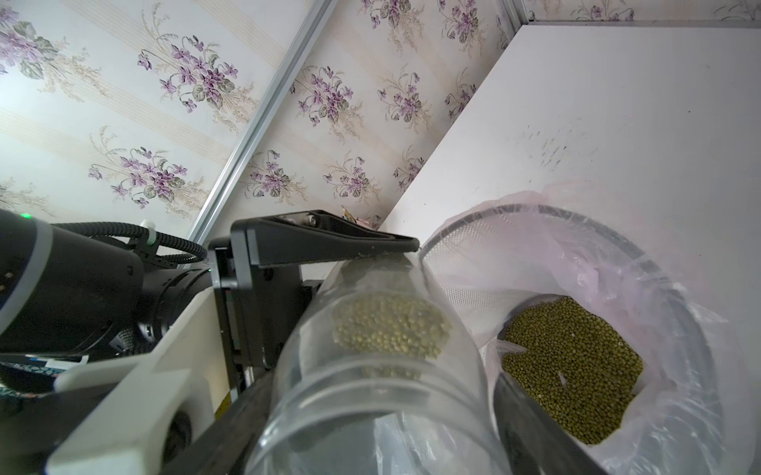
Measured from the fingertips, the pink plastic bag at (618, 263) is 19.0 cm away.
